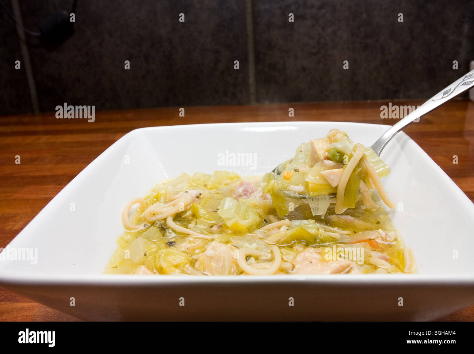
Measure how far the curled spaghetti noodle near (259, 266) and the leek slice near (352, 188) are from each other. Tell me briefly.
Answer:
Around 67 millimeters.
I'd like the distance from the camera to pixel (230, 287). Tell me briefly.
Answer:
That's 219 millimeters.
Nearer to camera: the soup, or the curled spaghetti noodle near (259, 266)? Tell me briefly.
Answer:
The curled spaghetti noodle is closer.
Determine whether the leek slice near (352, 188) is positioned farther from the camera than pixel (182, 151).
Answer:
nope
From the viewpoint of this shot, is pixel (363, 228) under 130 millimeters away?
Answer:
nope
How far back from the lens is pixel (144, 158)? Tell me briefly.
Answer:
Roughly 364 millimeters from the viewpoint.
